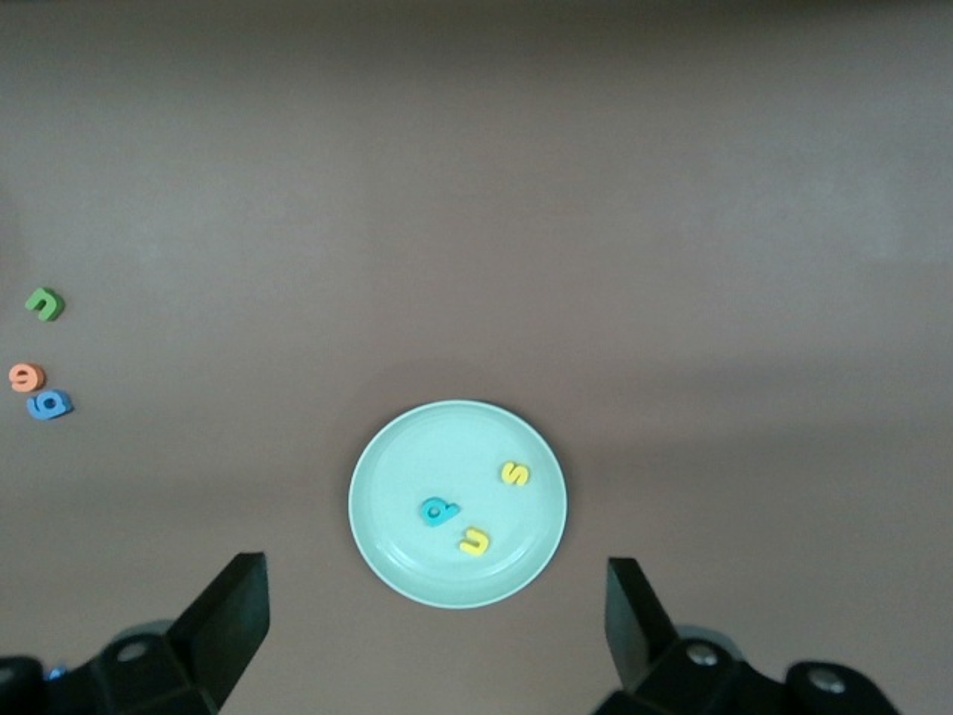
* **left or right from the gripper to the blue plate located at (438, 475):** left
* **axial distance tip to the blue plate:** 36.9 cm
